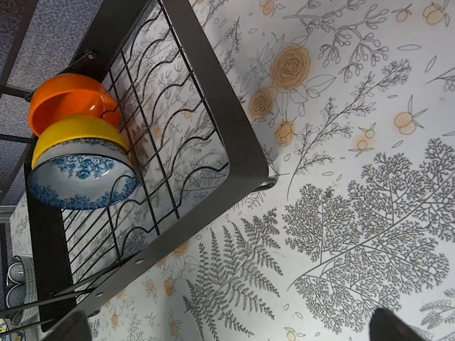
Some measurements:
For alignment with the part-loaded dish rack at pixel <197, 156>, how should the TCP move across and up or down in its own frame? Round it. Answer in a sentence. To line the gripper up with the part-loaded dish rack at pixel <197, 156> in its own frame, it should move 4 cm left and 5 cm down.
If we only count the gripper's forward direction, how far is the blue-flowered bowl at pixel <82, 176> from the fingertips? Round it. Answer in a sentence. The blue-flowered bowl at pixel <82, 176> lies ahead of the gripper tips, along the gripper axis, by 28 cm.
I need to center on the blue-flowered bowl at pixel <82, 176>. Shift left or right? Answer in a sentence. The lateral correction needed for the blue-flowered bowl at pixel <82, 176> is to the left.
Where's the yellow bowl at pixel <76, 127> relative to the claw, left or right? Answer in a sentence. To center on the yellow bowl at pixel <76, 127>, the arm must translate left.
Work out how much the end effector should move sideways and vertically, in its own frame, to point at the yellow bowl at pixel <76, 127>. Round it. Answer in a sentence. The in-plane displacement from the gripper axis to the yellow bowl at pixel <76, 127> amounts to 18 cm left and 2 cm down.
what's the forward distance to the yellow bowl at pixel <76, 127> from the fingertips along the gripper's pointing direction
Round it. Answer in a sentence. The remaining forward travel before the fingers are even with the yellow bowl at pixel <76, 127> is 25 cm.
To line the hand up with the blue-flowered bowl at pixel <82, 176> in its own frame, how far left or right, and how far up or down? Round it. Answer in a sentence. Aligning the claw with the blue-flowered bowl at pixel <82, 176> in the gripper's own frame takes 21 cm left and 10 cm down.
